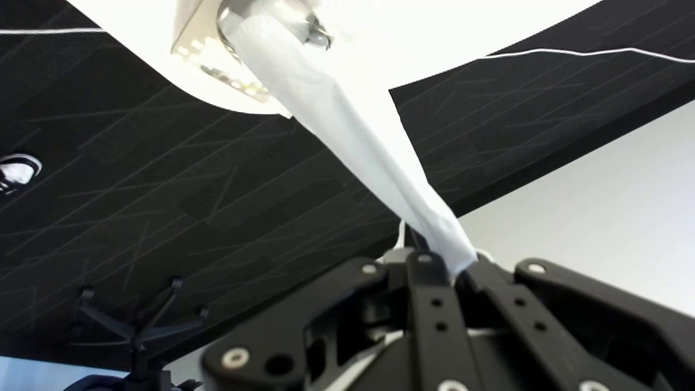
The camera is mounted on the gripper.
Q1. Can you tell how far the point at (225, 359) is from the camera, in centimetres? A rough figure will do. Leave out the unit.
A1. 8

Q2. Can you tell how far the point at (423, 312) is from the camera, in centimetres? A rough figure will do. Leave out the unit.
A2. 9

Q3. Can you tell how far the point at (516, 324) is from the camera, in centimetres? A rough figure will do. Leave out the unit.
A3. 9

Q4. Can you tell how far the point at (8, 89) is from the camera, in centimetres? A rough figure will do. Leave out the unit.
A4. 115

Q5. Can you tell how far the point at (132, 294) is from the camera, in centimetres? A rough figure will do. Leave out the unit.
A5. 209

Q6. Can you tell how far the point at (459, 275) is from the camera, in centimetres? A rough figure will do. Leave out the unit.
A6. 12

